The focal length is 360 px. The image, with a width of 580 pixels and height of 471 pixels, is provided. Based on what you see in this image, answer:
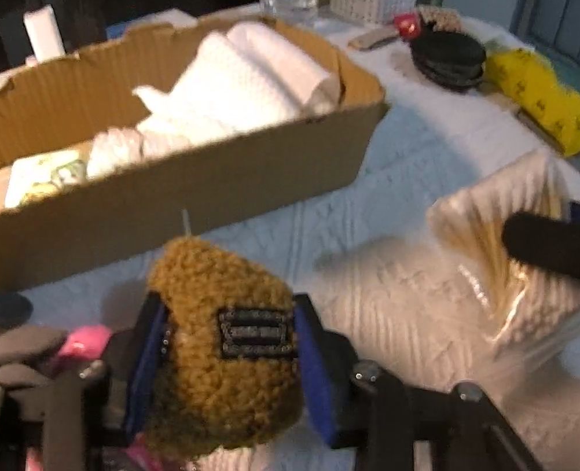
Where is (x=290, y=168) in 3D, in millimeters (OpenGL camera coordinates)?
(1, 33, -173)

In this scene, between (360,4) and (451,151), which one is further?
(360,4)

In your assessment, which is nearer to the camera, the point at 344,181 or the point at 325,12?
the point at 344,181

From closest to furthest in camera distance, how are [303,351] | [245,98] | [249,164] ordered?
[303,351] → [249,164] → [245,98]

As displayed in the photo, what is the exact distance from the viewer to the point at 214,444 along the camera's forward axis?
0.09m

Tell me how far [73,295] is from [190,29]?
186 mm

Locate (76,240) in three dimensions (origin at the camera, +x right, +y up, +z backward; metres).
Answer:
(-0.094, -0.003, -0.137)

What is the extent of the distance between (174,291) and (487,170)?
0.833 feet

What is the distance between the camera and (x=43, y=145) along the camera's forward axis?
0.662 ft

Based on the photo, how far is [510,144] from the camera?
0.28 metres

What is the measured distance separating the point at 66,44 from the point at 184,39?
156mm

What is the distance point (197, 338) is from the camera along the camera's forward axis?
0.10 m

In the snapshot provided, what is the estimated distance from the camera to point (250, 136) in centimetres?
13.8

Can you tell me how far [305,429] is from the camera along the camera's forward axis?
13.5cm

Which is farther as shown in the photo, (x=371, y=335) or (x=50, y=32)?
(x=50, y=32)

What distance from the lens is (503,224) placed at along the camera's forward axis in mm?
120

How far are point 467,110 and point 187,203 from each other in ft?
0.94

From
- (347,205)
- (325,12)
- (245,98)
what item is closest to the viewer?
(245,98)

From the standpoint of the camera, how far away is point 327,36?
1.228 ft

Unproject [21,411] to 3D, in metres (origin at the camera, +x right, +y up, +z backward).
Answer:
(-0.062, -0.045, -0.060)

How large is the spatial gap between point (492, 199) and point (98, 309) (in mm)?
184

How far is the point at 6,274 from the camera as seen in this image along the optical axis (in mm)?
129

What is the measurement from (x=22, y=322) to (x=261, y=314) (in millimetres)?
127
